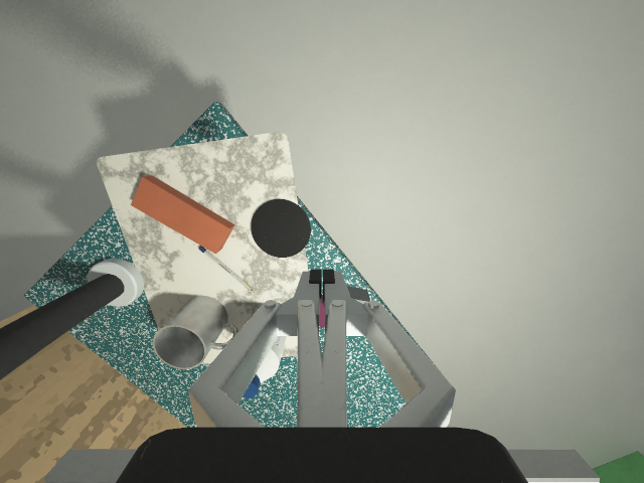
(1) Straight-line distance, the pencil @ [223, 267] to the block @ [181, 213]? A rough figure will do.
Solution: 11 centimeters
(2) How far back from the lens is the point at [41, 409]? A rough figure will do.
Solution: 53 centimeters
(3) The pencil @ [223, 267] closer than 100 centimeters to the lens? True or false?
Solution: true
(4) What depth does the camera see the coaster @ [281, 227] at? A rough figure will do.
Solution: 43 centimeters
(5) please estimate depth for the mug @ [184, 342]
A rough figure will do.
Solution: 47 centimeters
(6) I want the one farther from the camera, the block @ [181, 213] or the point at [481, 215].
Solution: the point at [481, 215]
